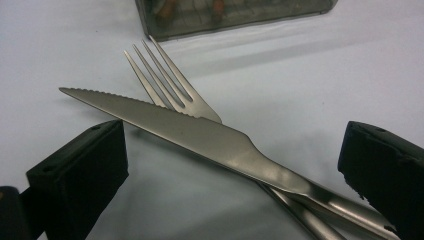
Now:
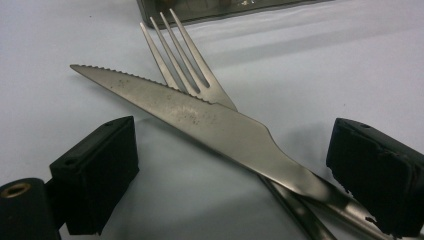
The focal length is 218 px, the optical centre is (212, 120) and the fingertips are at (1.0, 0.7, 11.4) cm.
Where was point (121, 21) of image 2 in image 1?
[124, 35]
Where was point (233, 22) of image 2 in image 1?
[223, 35]
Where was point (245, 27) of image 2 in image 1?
[234, 39]
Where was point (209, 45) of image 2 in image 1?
[204, 54]
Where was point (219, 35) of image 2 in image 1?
[212, 46]
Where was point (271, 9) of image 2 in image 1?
[256, 24]
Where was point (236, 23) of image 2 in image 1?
[226, 36]
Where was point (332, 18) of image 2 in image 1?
[310, 31]
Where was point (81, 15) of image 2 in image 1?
[88, 29]
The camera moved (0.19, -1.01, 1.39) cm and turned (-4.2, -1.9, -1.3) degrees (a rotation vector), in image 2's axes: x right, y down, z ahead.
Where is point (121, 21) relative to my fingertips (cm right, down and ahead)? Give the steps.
Same point in image 1: (124, 35)
Lens distortion: small
With the camera's turn undone = (124, 35) rotated by (4.2, 1.9, 1.3) degrees = (132, 15)
Shift in x = 132 - 121 = 11 px
Pixels from centre = 132 - 212 = -80 px
Depth = (focal length * move right - pixels from centre * move ahead) / shift = (218 * 0.19 - (-80) * 1.39) / 11 = (41.42 - (-111.2)) / 11 = 152.62 / 11 = 13.9 cm
Right of the camera = (x - centre x) * depth / focal length = (121 - 212) * 13.9 / 218 = -5.8 cm
Down from the camera = (y - centre y) * depth / focal length = (21 - 120) * 13.9 / 218 = -6.3 cm
Offset = (right, down, depth) - fingertips = (-5.8, -6.3, 13.9) - (1.0, 0.7, 11.4) = (-6.8, -7.0, 2.5) cm
If I closed now, would that point be between the fingertips? no
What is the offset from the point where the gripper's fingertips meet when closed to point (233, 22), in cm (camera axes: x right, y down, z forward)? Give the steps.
Same point in image 1: (223, 35)
Lens distortion: small
With the camera's turn undone = (223, 35) rotated by (4.2, 1.9, 1.3) degrees = (233, 16)
Shift in y = 16 - 22 = -6 px, too small to triangulate
Depth by eye: about 13.7 cm
Right of the camera = (x - centre x) * depth / focal length = (233 - 212) * 13.7 / 218 = 1.3 cm
Down from the camera = (y - centre y) * depth / focal length = (22 - 120) * 13.7 / 218 = -6.2 cm
Offset = (right, down, depth) - fingertips = (1.3, -6.2, 13.7) - (1.0, 0.7, 11.4) = (0.3, -6.9, 2.3) cm
If I closed now, would that point be between the fingertips? no
